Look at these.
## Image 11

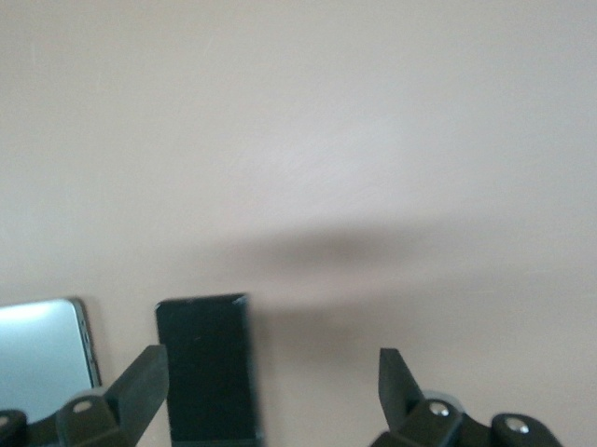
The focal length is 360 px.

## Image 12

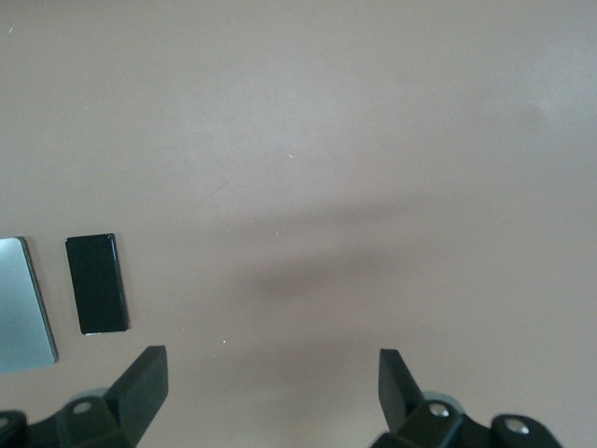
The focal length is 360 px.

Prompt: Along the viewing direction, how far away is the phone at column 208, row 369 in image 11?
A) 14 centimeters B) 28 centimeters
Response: B

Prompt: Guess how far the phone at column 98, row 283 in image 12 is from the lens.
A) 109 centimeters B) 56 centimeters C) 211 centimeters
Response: B

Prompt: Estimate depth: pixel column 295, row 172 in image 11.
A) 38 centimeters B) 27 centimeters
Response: B

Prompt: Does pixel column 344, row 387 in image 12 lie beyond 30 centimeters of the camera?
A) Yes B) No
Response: A

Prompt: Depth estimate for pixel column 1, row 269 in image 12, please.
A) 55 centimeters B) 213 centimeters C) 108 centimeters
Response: A

